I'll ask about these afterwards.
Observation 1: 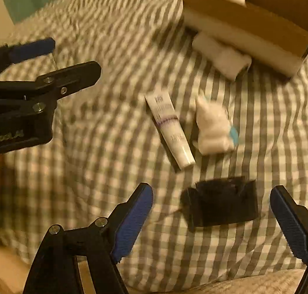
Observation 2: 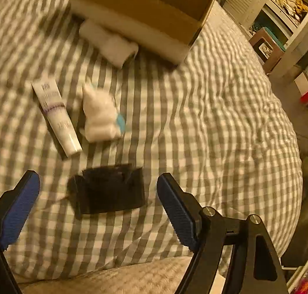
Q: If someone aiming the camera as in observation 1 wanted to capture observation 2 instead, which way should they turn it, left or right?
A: right
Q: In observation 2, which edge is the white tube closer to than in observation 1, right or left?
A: left
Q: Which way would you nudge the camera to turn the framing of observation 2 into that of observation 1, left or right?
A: left
